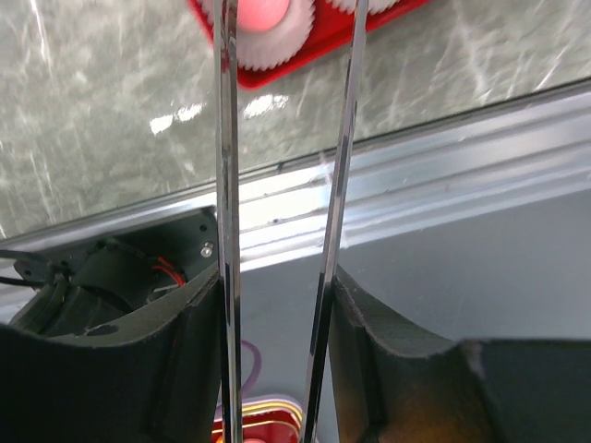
- Does point (478, 231) appear deeper in the image than point (470, 312)? Write 1 for yes and 0 for no.
- 0
- In terms of distance to the camera, which is greater: point (100, 159) or point (365, 245)?
- point (365, 245)
- camera to point (150, 196) distance pls
- 313 millimetres
- Who's closer to the camera, point (77, 267) or point (535, 73)?
- point (535, 73)
- Between point (478, 231) and point (100, 159), what's the distance?
- 340 millimetres
- Length of the straight line joining point (365, 245) and point (535, 73)?
- 189 millimetres
